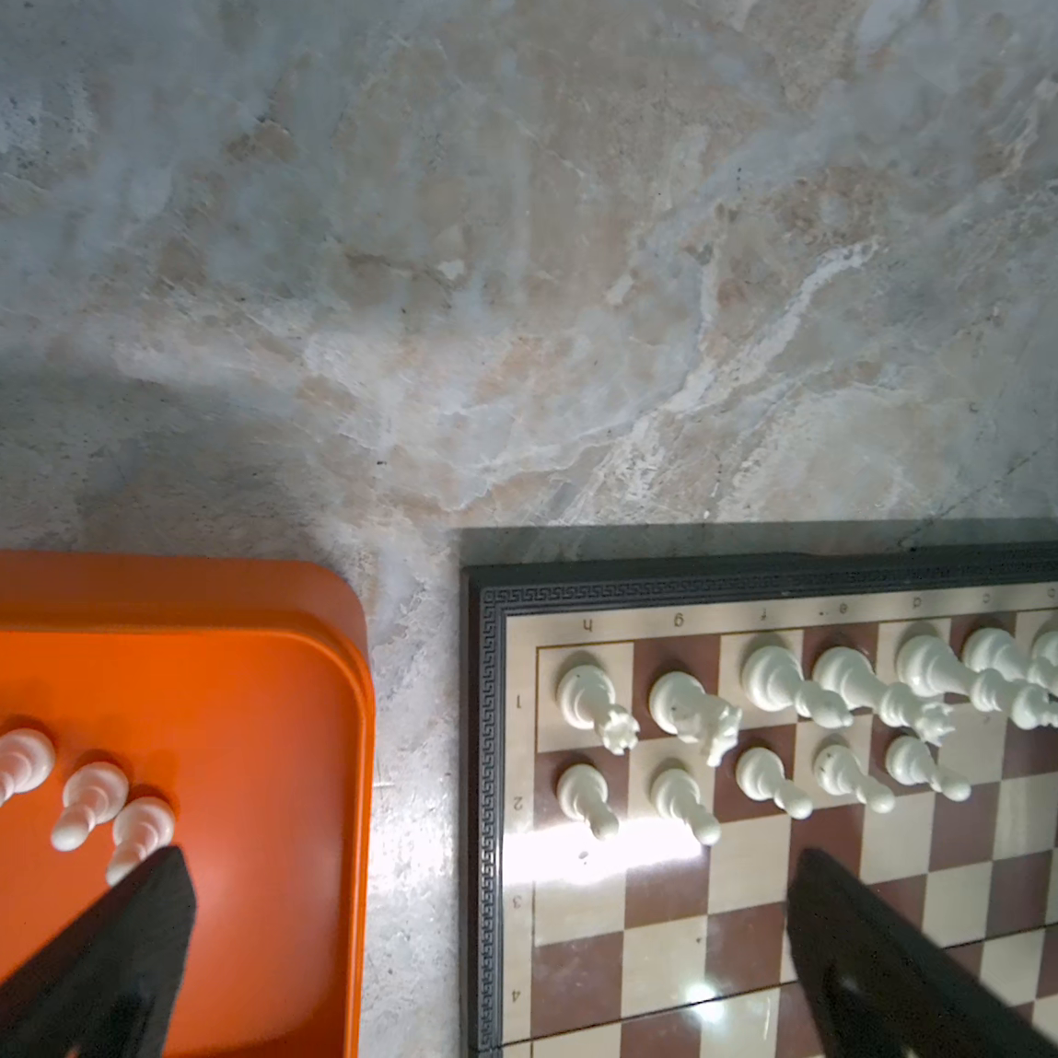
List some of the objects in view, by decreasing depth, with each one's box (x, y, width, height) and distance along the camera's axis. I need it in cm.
- white chess piece: [885, 735, 86, 67]; 21.8 cm
- white chess piece: [813, 743, 82, 70]; 21.1 cm
- white chess piece: [813, 646, 141, 97]; 20.4 cm
- white chess piece: [736, 747, 78, 73]; 20.3 cm
- white chess piece: [650, 766, 70, 80]; 19.7 cm
- white chess piece: [742, 645, 110, 84]; 19.6 cm
- white chess piece: [649, 671, 93, 95]; 19.0 cm
- white chess piece: [556, 763, 64, 78]; 18.8 cm
- white chess piece: [557, 664, 82, 90]; 18.3 cm
- white chess piece: [106, 796, 70, 90]; 17.4 cm
- white chess piece: [51, 762, 78, 90]; 16.8 cm

